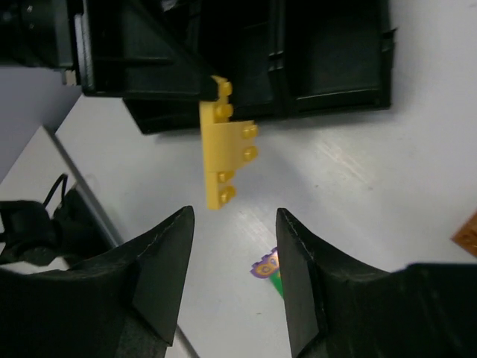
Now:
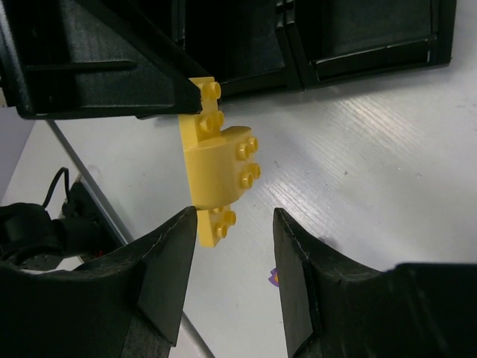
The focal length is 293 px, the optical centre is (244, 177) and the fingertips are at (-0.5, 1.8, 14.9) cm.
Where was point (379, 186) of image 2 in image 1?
[342, 196]
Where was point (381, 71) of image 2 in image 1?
[343, 109]
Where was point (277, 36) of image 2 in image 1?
[269, 76]
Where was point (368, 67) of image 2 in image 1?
[334, 105]
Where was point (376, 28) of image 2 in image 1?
[341, 79]
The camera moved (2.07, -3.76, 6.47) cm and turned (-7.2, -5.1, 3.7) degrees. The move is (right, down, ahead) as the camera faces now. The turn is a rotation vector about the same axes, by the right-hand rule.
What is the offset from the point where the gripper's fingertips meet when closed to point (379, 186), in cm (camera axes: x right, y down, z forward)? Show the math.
Same point in image 1: (342, 196)
Lens distortion: small
Corrected for the turn = (342, 196) rotated by (7.2, 5.1, -3.7) degrees = (372, 152)
Disparity in y = 152 − 186 = -34 px
Pixels from centre = 152 − 177 = -25 px
Depth = (focal length × move down − pixels from centre × move ahead) / disparity = (293 × (-3.76) − (-25) × 6.47) / (-34) = (-1101.68 − (-161.75)) / (-34) = -939.93 / (-34) = 27.6 cm
Right of the camera = (x − centre x) × depth / focal length = (379 − 244) × 27.6 / 293 = 12.7 cm
Down from the camera = (y − centre y) × depth / focal length = (186 − 177) × 27.6 / 293 = 0.8 cm
Offset = (right, down, depth) − fingertips = (12.7, 0.8, 27.6) − (-0.5, 1.8, 14.9) = (13.2, -1.0, 12.7) cm
Is that point where the fingertips would close? no
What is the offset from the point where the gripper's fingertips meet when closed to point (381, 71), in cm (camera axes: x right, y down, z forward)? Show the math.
Same point in image 1: (343, 109)
Lens distortion: small
Corrected for the turn = (343, 109) rotated by (7.2, 5.1, -3.7) degrees = (372, 58)
Disparity in y = 58 − 71 = -13 px
Pixels from centre = 58 − 177 = -119 px
Depth = (focal length × move down − pixels from centre × move ahead) / disparity = (293 × (-3.76) − (-119) × 6.47) / (-13) = (-1101.68 − (-769.93)) / (-13) = -331.75 / (-13) = 25.5 cm
Right of the camera ≈ 12.0 cm
Down from the camera ≈ -9.3 cm
Offset = (right, down, depth) − fingertips = (12.0, -9.3, 25.5) − (-0.5, 1.8, 14.9) = (12.5, -11.1, 10.6) cm
Is that point where the fingertips would close? no
